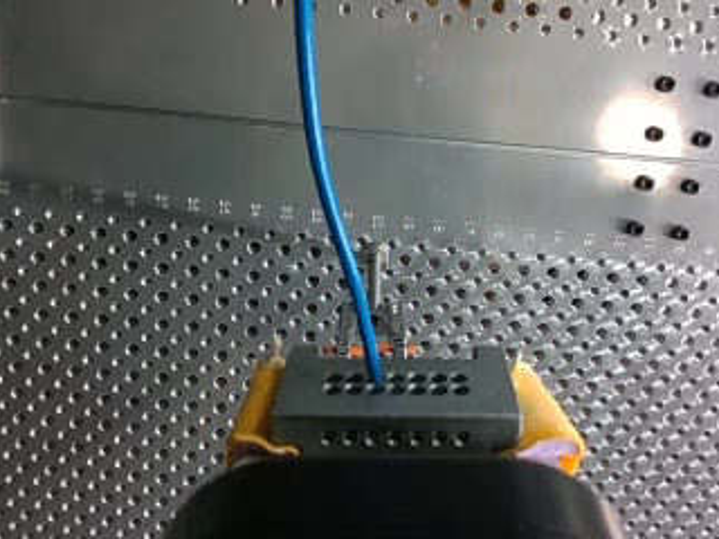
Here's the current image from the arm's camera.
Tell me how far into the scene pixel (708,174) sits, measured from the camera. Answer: roughly 42.7 cm
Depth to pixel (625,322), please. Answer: roughly 45.6 cm
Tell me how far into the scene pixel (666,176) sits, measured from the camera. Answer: roughly 42.8 cm
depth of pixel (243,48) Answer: roughly 41.4 cm
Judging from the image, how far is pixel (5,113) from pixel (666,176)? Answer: roughly 41.4 cm
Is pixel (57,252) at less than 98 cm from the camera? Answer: yep
